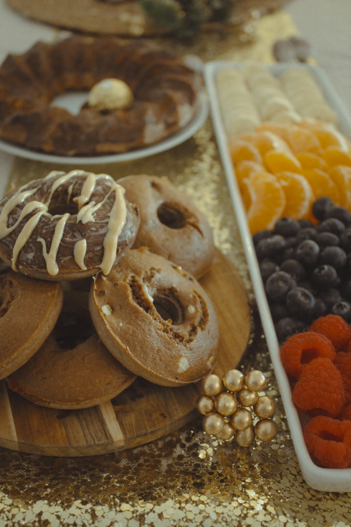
Relative to the camera, the brown donut at (155, 319) sits at a depth of three hundred forty-nine millimetres.
Comparing how far the mandarin orange segment at (264, 201) and the gold bead cluster are from the camera, the farther is the mandarin orange segment.
Looking through the camera, the raspberry at (319, 388) is about three hundred thirty-four millimetres away.
From the lens, the surface at (126, 327) is about three hundred forty millimetres away.
Along the optical axis, the surface at (157, 117) is offset behind the surface at (324, 437) by two hundred nine millimetres.
The camera is separated from the surface at (103, 395) by three hundred thirty-nine millimetres.
